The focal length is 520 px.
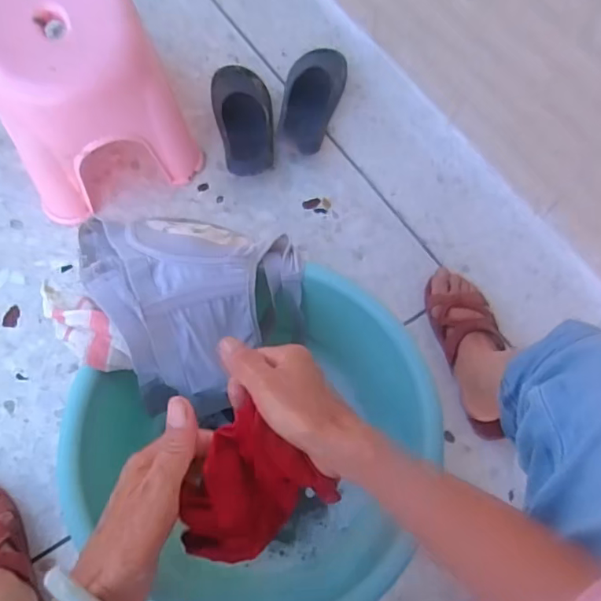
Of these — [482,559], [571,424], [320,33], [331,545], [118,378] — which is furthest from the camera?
[320,33]

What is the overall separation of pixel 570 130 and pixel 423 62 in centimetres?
28.7

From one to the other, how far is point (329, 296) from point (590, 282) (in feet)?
1.706

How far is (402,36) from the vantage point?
0.895 meters

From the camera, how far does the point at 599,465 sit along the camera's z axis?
30.6 cm

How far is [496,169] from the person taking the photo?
0.895 meters

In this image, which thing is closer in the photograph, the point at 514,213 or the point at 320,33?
the point at 514,213

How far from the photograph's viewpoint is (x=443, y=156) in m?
0.917

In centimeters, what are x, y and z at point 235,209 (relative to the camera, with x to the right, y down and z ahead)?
(-10.8, -15.1, 87.0)

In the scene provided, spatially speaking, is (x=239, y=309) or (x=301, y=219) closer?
(x=239, y=309)

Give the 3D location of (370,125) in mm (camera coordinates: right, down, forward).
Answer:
(126, -314, 940)

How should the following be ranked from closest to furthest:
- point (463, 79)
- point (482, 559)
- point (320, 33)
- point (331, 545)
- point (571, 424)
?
point (482, 559) < point (571, 424) < point (331, 545) < point (463, 79) < point (320, 33)

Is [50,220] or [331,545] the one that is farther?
[50,220]

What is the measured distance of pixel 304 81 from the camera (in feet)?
2.862

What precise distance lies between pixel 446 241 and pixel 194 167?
439 millimetres

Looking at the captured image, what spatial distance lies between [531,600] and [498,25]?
726 mm

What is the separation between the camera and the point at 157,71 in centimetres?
74.2

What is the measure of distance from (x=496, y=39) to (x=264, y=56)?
17.58 inches

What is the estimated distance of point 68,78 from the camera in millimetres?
686

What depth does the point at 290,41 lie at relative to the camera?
1.022 m

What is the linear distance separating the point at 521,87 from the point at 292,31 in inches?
19.21

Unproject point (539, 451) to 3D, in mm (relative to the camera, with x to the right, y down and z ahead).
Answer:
(168, 106, 368)

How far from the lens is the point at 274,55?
1.007m
